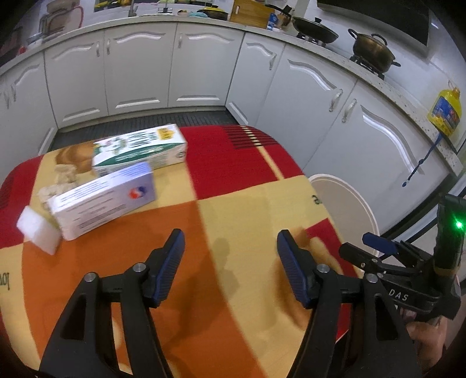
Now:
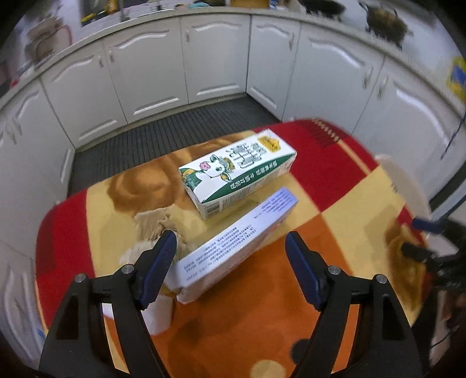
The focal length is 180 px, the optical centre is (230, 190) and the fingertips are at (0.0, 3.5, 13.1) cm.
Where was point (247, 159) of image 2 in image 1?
[139, 142]
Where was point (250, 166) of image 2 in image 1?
[136, 147]
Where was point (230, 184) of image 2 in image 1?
[117, 157]
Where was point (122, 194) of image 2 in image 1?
[63, 160]
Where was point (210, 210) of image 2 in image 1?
[102, 175]
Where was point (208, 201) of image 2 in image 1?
[98, 166]
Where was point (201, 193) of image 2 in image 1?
[96, 160]
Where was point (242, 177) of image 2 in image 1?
[127, 153]
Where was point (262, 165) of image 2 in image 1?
[147, 147]
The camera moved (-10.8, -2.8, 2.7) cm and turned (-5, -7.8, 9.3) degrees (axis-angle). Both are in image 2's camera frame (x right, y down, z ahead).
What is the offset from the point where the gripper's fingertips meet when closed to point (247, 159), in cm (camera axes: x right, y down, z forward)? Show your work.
In image 1: (139, 142)
Lens distortion: too large to triangulate
Depth ≈ 16.9 cm
Right of the camera = (x - centre x) · depth / focal length = (247 - 230) · 16.9 / 180 = 1.6 cm
Down from the camera = (y - centre y) · depth / focal length = (159 - 190) · 16.9 / 180 = -2.9 cm
Offset = (right, down, depth) - fingertips = (1.6, -2.9, 16.9) - (0.0, 3.5, 13.1) = (1.6, -6.4, 3.8) cm
Is that point where the fingertips would close? no
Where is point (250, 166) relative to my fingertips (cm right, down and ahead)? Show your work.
In image 1: (136, 147)
Lens distortion: too large to triangulate
Depth ≈ 16.5 cm
Right of the camera = (x - centre x) · depth / focal length = (250 - 230) · 16.5 / 180 = 1.8 cm
Down from the camera = (y - centre y) · depth / focal length = (166 - 190) · 16.5 / 180 = -2.2 cm
Offset = (right, down, depth) - fingertips = (1.8, -2.2, 16.5) - (0.0, 3.5, 13.1) = (1.8, -5.7, 3.4) cm
Is that point where the fingertips would close? no
